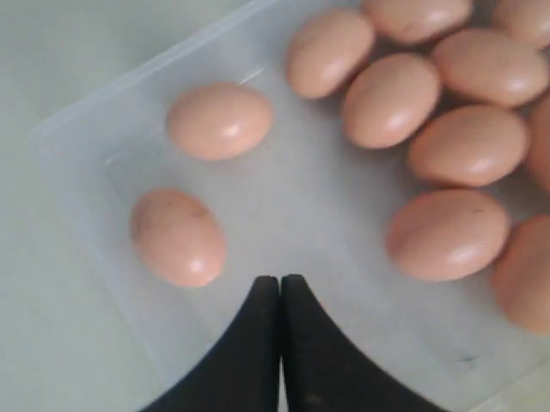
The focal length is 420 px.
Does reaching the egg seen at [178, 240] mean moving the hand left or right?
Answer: Left.
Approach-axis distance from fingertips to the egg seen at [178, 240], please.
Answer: Around 8.3 centimetres forward.
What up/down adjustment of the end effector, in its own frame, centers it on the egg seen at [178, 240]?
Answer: It's 2.1 centimetres down in the gripper's frame.
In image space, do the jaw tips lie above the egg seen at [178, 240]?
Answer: No.
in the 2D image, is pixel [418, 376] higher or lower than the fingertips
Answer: In the 2D image, pixel [418, 376] appears lower than the fingertips.
